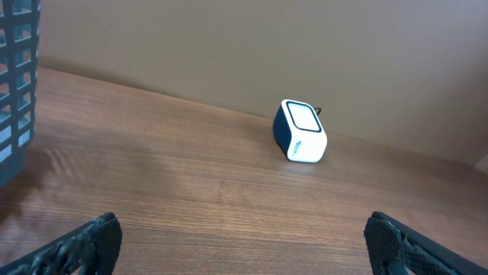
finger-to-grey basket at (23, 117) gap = 289 millimetres.
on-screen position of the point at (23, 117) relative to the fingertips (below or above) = Above.
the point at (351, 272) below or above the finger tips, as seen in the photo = Below.
